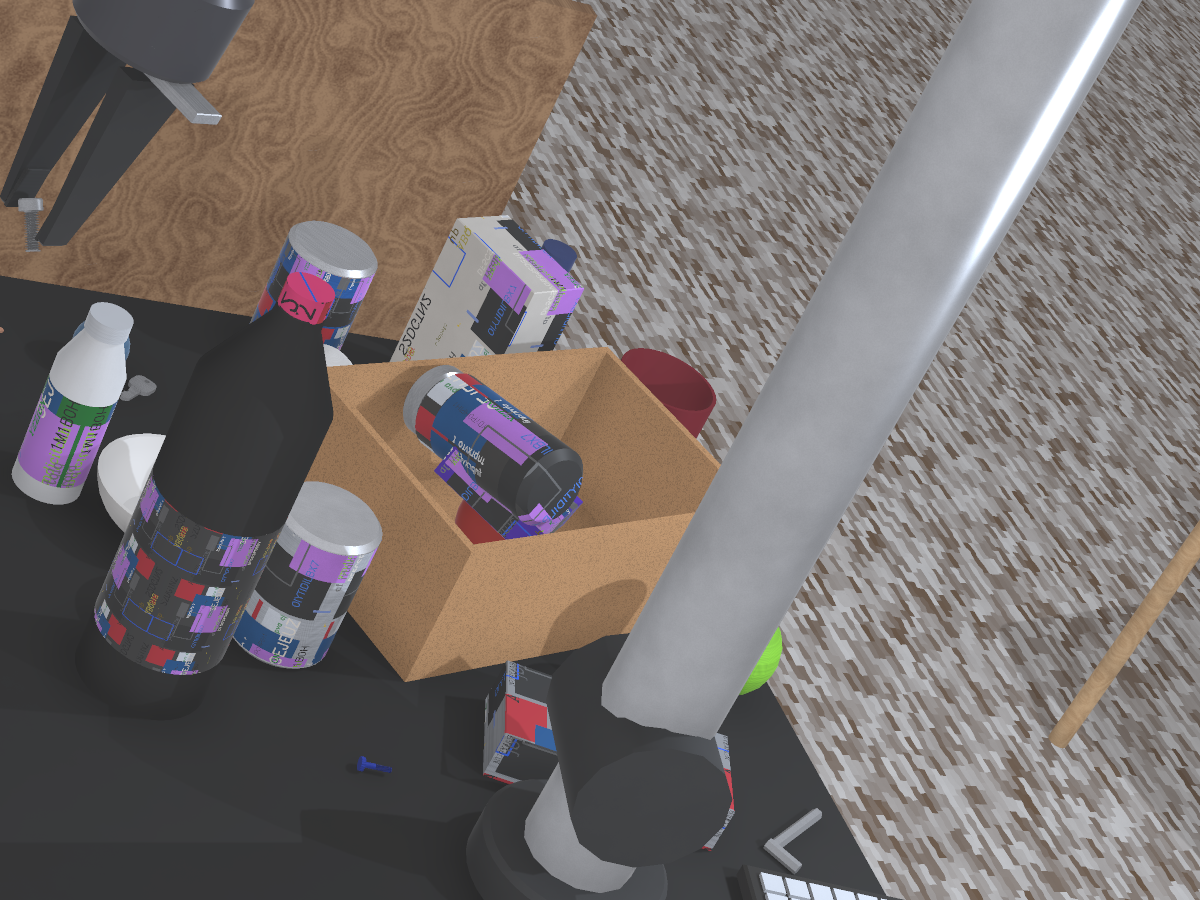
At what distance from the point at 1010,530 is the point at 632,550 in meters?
2.128

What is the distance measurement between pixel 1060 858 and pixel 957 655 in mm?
387

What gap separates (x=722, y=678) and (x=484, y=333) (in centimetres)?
54.2

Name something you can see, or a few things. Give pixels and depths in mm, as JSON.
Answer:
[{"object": "hex key", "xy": [788, 837], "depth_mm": 1746}, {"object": "bolt", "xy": [369, 765], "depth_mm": 1617}]

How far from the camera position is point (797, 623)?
3.342m

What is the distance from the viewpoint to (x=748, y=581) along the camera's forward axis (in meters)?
1.434

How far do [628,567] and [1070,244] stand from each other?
328.7 cm

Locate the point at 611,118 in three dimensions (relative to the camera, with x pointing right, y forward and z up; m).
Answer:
(0.021, 4.443, 0.595)

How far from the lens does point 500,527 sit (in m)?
1.775

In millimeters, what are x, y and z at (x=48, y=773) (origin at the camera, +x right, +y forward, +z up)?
(-332, 1493, -195)

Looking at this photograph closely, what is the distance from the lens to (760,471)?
1.405 metres

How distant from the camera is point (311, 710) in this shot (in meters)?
1.646

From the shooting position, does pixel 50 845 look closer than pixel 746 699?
Yes

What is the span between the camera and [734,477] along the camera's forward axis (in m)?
1.422

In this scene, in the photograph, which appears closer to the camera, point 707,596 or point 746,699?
point 707,596

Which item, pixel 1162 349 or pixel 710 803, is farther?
pixel 1162 349

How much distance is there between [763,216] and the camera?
4383 millimetres

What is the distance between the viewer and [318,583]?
162.6cm
